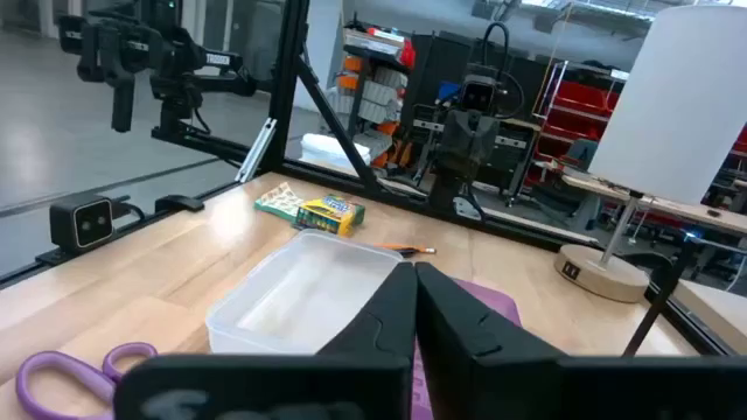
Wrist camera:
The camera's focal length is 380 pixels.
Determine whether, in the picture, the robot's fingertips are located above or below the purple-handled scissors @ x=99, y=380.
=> In the picture, the robot's fingertips are above the purple-handled scissors @ x=99, y=380.
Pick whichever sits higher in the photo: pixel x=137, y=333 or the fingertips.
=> The fingertips are higher in the photo.
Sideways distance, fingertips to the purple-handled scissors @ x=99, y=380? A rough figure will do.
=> That's 20 cm to the left.
